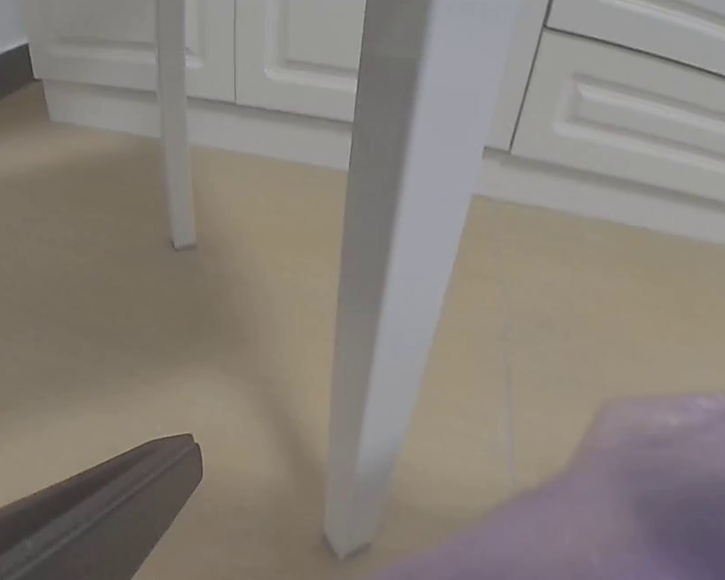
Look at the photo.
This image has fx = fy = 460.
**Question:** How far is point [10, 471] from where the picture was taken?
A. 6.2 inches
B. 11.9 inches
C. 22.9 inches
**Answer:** B. 11.9 inches

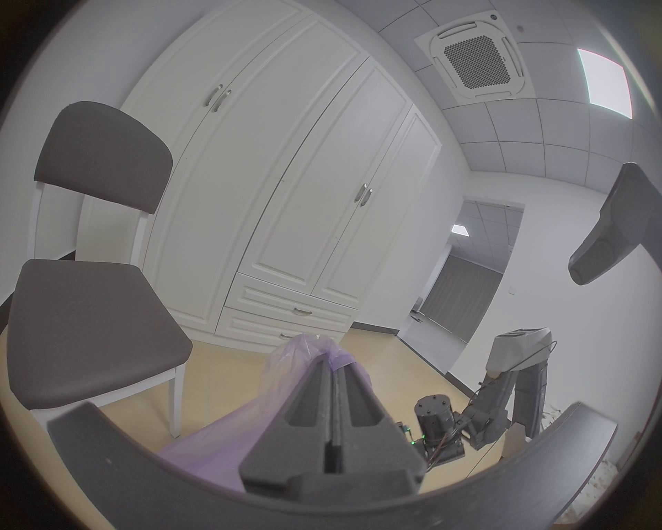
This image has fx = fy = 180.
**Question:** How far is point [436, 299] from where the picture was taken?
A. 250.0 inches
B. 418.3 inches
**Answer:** A. 250.0 inches

